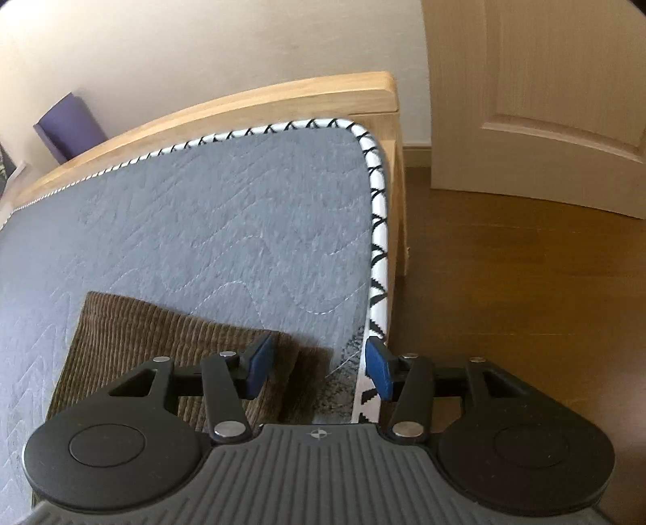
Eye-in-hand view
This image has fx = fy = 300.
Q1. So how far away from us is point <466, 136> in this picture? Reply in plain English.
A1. Point <466, 136> appears at a camera distance of 60.5 cm.

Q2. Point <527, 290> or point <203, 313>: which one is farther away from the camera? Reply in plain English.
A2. Comparing point <527, 290> with point <203, 313>, the object at greater depth is point <527, 290>.

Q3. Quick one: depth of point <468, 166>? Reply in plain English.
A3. The camera depth at point <468, 166> is 66.9 cm.

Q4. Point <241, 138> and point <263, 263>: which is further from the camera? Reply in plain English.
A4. Between point <241, 138> and point <263, 263>, the more distant from the lens is point <241, 138>.

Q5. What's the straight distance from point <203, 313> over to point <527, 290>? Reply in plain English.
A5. Going straight from point <203, 313> to point <527, 290> covers 68.6 cm.

